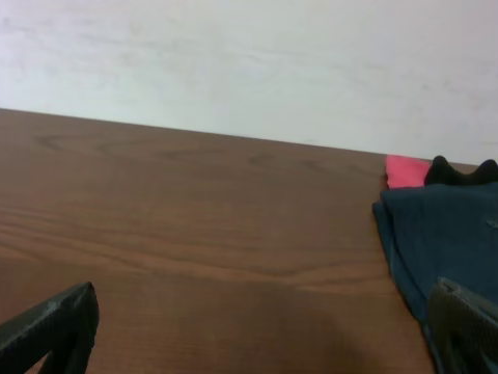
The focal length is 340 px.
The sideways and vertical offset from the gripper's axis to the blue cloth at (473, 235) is 22.4 cm to the right and 12.3 cm down.
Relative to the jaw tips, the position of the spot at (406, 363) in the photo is lower.
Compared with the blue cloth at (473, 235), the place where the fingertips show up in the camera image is lower.
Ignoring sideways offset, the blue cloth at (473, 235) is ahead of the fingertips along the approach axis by 22.8 cm.
